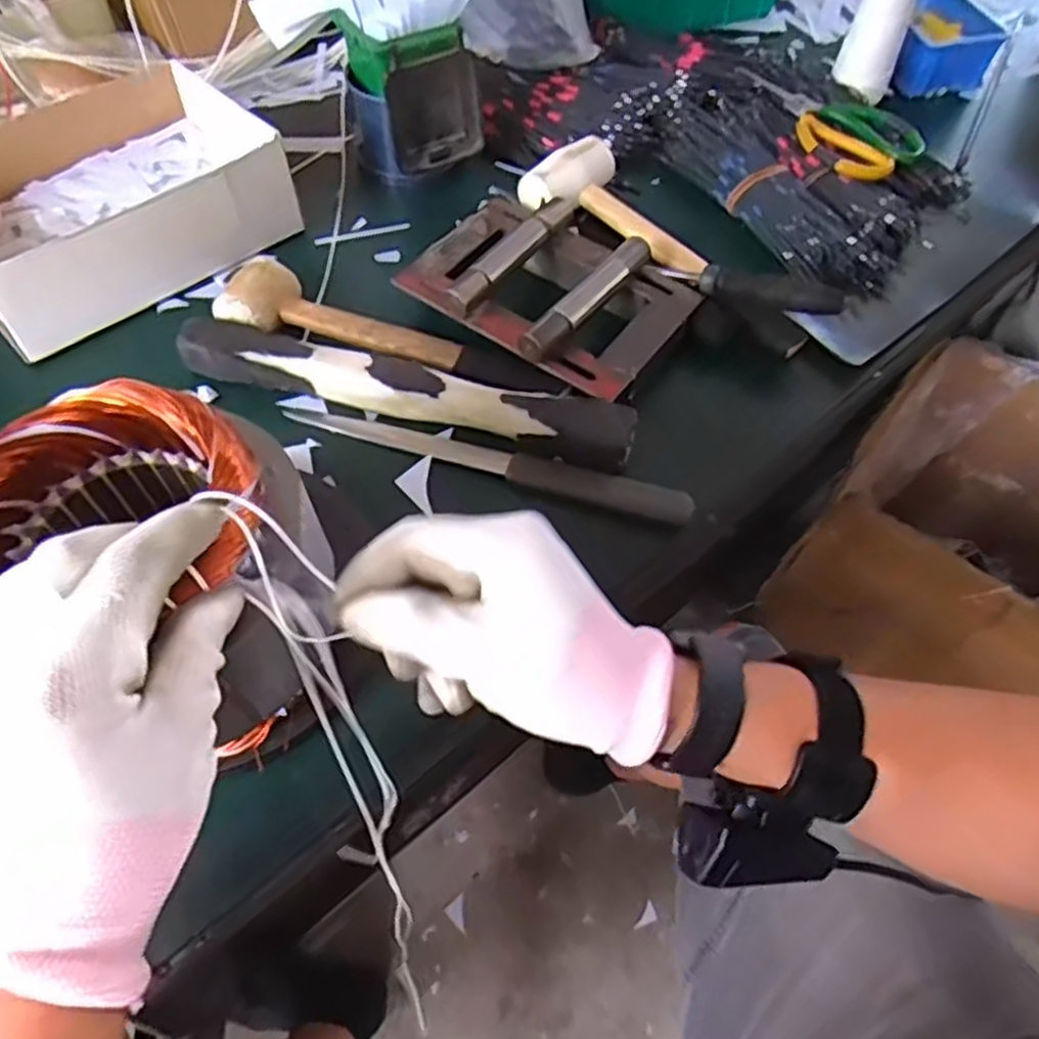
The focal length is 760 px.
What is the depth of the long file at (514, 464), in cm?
50.9
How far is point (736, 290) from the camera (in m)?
0.58
